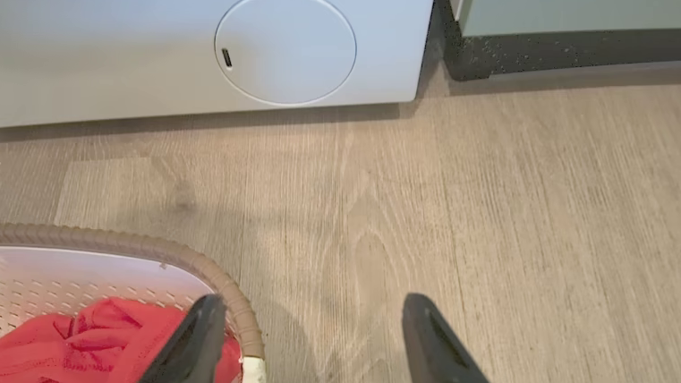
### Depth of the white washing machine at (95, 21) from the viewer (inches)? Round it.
12 inches

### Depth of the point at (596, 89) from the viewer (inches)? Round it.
18 inches

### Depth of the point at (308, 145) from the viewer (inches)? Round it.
17 inches

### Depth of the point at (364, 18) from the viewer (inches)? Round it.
13 inches

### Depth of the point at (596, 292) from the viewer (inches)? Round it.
14 inches

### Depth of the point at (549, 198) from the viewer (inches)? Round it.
16 inches

